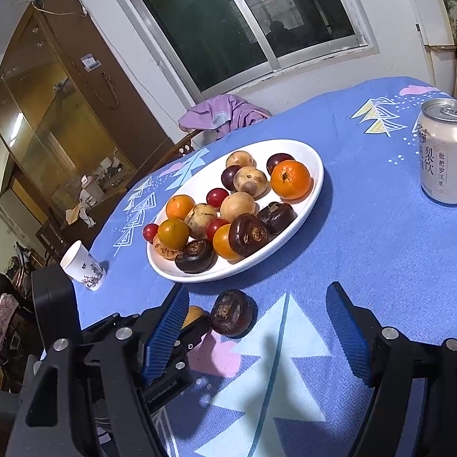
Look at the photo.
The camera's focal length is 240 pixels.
Q: which direction in depth does the small orange fruit at (290, 180) travel to get to the shiny metal can at (446, 126): farther from the camera or closer to it?
A: Closer
Q: The small orange fruit at (290, 180) is the target. Which way does the shiny metal can at (446, 126) have to move in the image to reach it, right or left?
A: Left
Q: Is the dark fruit at (249, 235) wider than 2 cm in width?
A: Yes
Q: To bring the dark fruit at (249, 235) to the shiny metal can at (446, 126), should the robot move it toward the left or the right side of the image?
A: Right
Q: Taking the shiny metal can at (446, 126) as the fixed target, in which direction, right or left, must the white plate at (206, 180) travel within the frame?
A: Right
Q: To land on the dark fruit at (249, 235), should the shiny metal can at (446, 126) move up or down on screen?
A: Down
